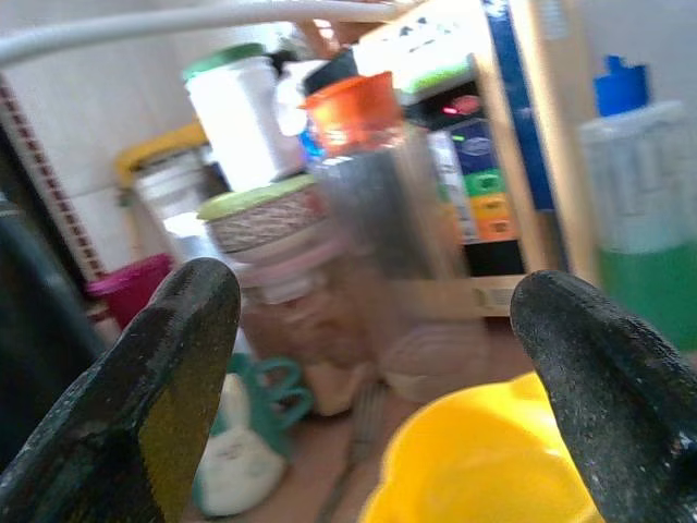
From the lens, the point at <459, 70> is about 32.3 centimetres away.
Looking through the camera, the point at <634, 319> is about 7.3 centimetres away.
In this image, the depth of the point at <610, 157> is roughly 28.1 centimetres.
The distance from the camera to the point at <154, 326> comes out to 7.0 centimetres.
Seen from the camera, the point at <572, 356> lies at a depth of 7.7 centimetres.
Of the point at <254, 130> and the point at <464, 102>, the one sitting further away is the point at <254, 130>.
